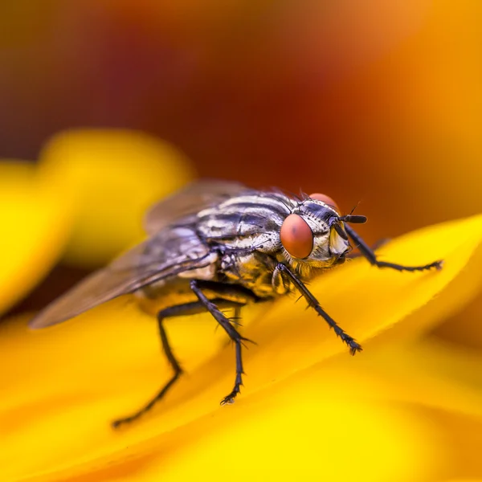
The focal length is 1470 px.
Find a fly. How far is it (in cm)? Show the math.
Position in the image: (222, 261)
Opposite edges: (33, 319), (438, 261)
Apparent span = √((438 - 33)² + (319 - 261)²) = 409 px
Actual span ≈ 1.4 cm
Depth = focal length × actual span / apparent span = 1470 × 1.4 / 409 = 5.0 cm
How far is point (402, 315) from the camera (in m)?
0.041
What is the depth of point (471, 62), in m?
0.056
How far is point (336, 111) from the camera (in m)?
0.060
